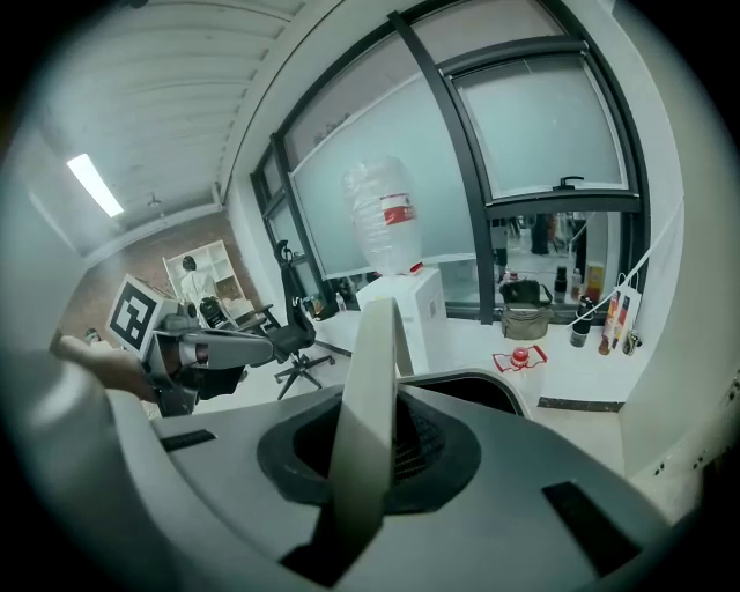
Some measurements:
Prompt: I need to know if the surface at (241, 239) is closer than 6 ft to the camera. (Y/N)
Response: N

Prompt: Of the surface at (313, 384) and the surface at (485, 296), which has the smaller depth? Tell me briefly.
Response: The surface at (485, 296), it seems.

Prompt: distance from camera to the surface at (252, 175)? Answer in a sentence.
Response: It's about 6.9 ft away.

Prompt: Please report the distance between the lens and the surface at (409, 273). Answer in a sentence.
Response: Its depth is about 2.3 ft.

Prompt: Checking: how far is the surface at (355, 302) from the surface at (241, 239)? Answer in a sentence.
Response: The distance is about 8.3 ft.

